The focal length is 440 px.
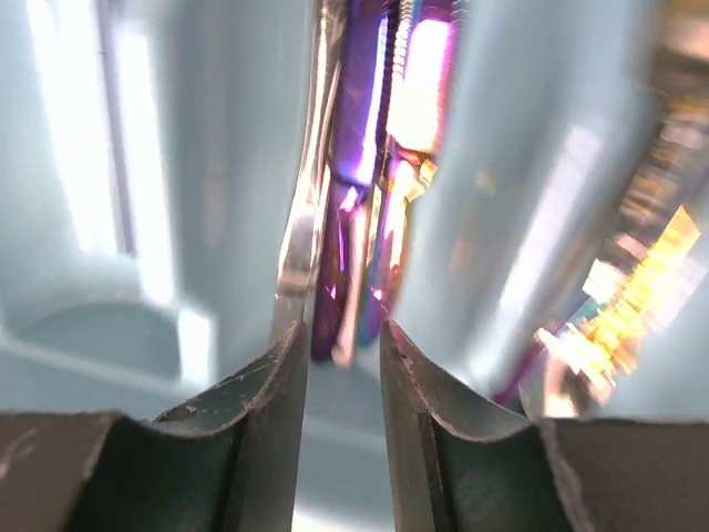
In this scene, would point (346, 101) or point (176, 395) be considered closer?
point (346, 101)

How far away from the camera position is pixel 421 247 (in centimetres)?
21.0

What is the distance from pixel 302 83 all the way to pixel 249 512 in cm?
16.1

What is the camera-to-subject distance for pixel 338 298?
0.228 metres

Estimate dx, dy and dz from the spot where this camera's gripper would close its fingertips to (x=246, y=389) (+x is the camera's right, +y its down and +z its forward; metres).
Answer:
(-0.018, 0.004, -0.062)

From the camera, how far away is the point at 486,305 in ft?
0.715

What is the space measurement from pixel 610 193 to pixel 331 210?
4.74 inches

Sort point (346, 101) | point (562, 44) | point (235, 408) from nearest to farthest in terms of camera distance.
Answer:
point (235, 408)
point (562, 44)
point (346, 101)

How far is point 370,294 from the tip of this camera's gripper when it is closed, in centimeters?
7.7

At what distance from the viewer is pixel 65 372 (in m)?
0.228

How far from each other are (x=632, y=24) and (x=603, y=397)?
17.5cm

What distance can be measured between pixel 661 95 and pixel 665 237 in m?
0.062

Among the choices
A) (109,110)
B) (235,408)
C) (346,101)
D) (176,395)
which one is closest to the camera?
(235,408)

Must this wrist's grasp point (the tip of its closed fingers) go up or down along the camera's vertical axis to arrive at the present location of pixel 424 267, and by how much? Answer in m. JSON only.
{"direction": "up", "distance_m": 0.021}

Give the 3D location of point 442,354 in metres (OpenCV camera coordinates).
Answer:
(0.048, 0.045, 0.234)

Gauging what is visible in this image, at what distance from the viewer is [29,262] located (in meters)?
0.231

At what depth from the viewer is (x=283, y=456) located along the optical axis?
93 millimetres

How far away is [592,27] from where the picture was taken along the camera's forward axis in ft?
0.478

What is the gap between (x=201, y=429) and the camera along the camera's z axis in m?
0.062

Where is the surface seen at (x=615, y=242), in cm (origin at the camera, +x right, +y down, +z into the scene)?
(11.4, -1.2, 18.8)

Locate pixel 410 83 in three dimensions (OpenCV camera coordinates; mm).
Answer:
(22, -74, 173)

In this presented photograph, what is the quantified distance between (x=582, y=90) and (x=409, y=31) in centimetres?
6.9

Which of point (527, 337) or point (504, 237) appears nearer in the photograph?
point (504, 237)

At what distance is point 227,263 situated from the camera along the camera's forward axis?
202 mm

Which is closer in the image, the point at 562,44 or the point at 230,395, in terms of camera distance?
the point at 230,395

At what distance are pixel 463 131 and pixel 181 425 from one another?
15.8 cm

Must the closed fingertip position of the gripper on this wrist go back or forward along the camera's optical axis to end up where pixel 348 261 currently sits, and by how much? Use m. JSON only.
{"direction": "forward", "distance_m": 0.067}
